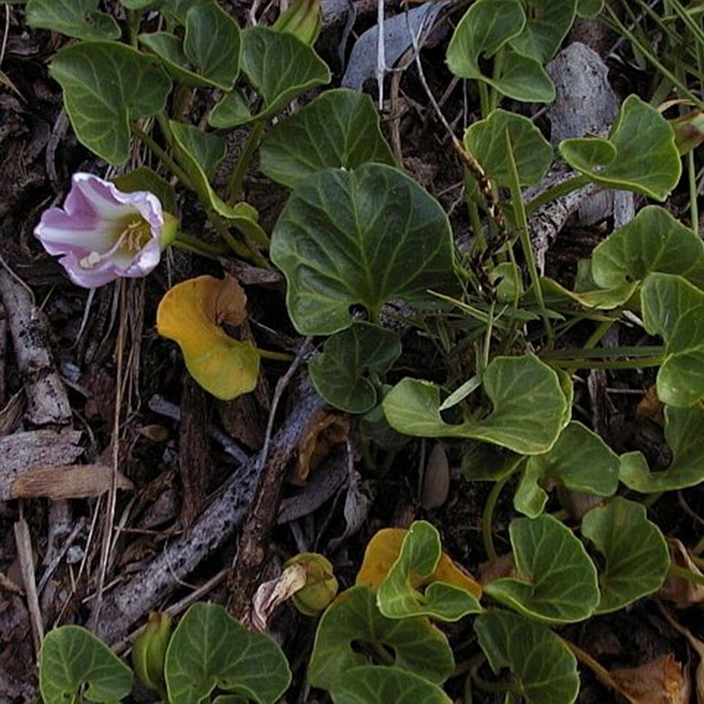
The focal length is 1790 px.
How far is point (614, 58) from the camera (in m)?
0.628
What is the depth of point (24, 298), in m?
0.593
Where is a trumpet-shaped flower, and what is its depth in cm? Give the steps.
Position in the image: (105, 231)
Endpoints: (34, 230), (173, 228)
Span in pixels = sqrt((173 - 34)**2 + (230 - 228)**2) = 139 px
True span ~ 4.2 cm
Distance = focal length * true span / span in pixels = 1790 * 4.2 / 139 = 54.1 cm
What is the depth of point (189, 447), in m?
0.572
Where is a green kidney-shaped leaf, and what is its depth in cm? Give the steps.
Position in the image: (360, 245)
Endpoints: (282, 271), (446, 216)
Span in pixels = sqrt((446 - 282)**2 + (271 - 216)**2) = 173 px
True span ~ 5.0 cm
Distance = focal length * true span / span in pixels = 1790 * 5.0 / 173 = 51.7 cm
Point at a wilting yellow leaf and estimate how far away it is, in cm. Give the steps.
Position in the image: (389, 555)
Endpoints: (364, 553), (480, 585)
Span in pixels = sqrt((480 - 364)**2 + (585 - 553)**2) = 120 px
True span ~ 3.5 cm
Distance = focal length * true span / span in pixels = 1790 * 3.5 / 120 = 52.2 cm
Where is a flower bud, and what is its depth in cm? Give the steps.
Position in the image: (152, 652)
Endpoints: (150, 688), (156, 612)
Span in pixels = sqrt((156 - 150)**2 + (688 - 612)**2) = 76 px
True span ~ 2.2 cm
Distance = focal length * true span / span in pixels = 1790 * 2.2 / 76 = 51.8 cm
